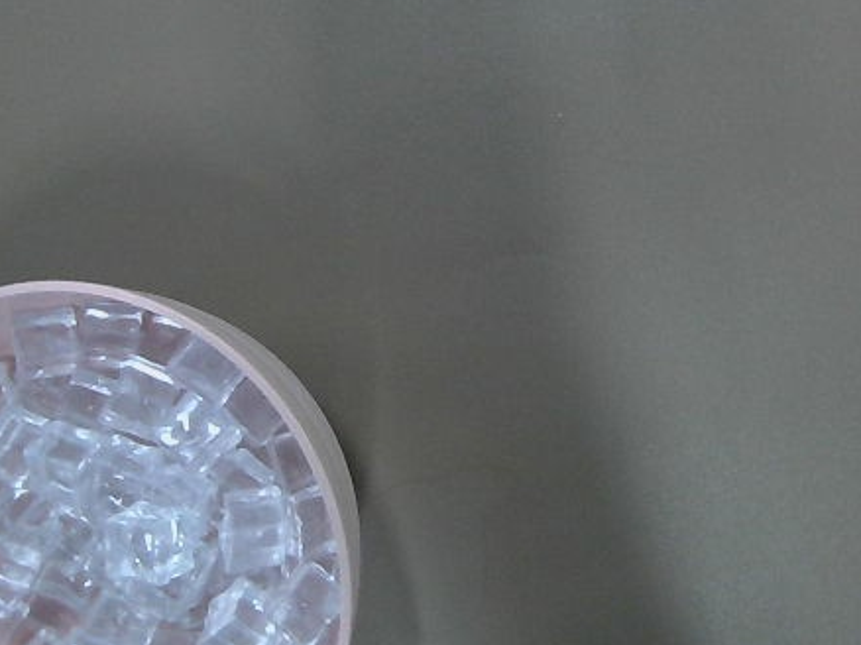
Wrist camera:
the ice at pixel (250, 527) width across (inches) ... 1
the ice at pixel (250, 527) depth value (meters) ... 0.34
